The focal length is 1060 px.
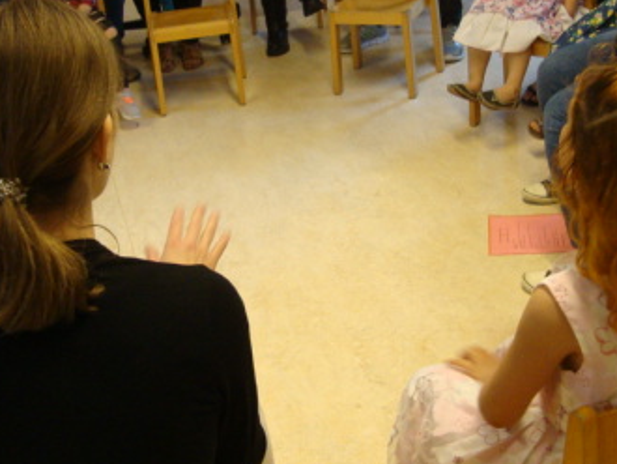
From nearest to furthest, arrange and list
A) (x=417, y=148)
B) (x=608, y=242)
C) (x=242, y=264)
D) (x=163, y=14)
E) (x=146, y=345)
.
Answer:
(x=146, y=345) → (x=608, y=242) → (x=242, y=264) → (x=417, y=148) → (x=163, y=14)

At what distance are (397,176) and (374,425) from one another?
1.24 metres

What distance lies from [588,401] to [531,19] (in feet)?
7.36

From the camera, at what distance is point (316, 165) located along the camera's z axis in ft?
11.4

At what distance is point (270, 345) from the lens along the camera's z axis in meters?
2.58

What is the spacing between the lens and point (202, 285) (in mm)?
1093

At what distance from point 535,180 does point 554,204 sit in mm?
162

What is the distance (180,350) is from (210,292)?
0.22 feet

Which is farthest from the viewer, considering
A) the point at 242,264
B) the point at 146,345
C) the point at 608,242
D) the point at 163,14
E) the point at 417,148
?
the point at 163,14

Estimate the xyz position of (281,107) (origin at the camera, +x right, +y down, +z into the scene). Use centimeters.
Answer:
(-10, -47, 398)

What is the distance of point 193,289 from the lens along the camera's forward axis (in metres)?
1.09

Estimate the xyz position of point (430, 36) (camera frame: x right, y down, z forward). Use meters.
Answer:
(0.53, -0.84, 4.54)

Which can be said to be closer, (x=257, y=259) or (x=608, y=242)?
(x=608, y=242)

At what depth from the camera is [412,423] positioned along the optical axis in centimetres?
171

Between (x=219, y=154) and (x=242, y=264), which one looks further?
(x=219, y=154)

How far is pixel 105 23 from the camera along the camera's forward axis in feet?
13.4

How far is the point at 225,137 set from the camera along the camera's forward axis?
3783 millimetres

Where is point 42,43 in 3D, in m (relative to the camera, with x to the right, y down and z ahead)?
(-0.27, -0.19, 1.08)

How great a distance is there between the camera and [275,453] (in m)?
2.22

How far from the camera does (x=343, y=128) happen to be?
12.3 feet

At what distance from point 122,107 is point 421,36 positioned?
138cm

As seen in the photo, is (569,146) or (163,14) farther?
(163,14)

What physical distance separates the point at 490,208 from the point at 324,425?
1067 mm
